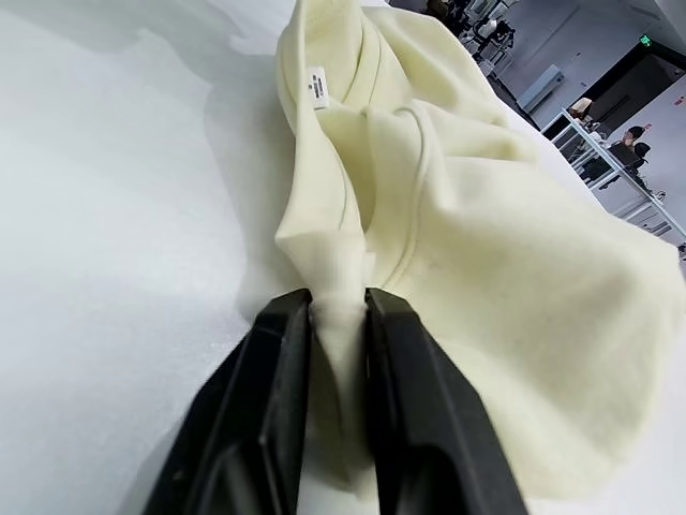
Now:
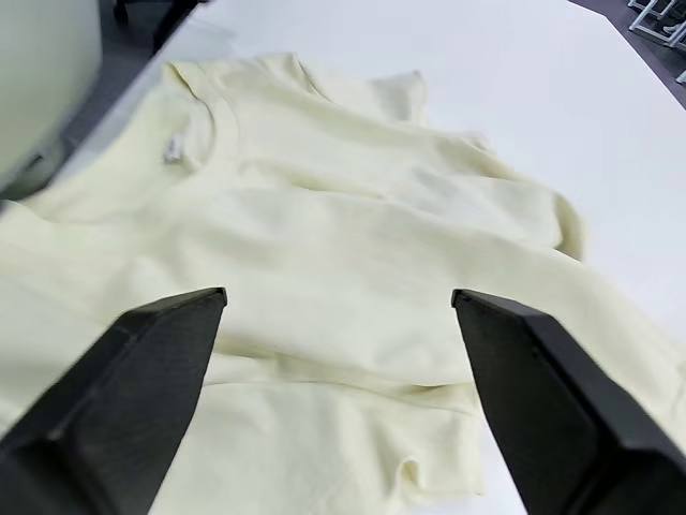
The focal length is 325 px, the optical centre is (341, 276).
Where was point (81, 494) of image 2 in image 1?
on the gripper
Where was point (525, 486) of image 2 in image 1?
on the gripper
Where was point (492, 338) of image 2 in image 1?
on the gripper
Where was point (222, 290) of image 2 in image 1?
on the gripper
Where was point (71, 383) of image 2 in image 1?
on the gripper
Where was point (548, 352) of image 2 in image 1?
on the gripper
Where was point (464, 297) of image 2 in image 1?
on the gripper
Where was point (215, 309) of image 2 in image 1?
on the gripper
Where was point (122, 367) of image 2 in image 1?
on the gripper
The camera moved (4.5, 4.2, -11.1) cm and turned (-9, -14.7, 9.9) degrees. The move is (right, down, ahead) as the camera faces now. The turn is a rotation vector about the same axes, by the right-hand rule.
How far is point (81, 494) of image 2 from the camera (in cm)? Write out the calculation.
Same point in image 1: it moves with the camera, so can't triangulate
Depth by eye: about 5.0 cm
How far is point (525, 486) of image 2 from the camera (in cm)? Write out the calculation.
Same point in image 1: it moves with the camera, so can't triangulate
Depth by eye: about 6.6 cm
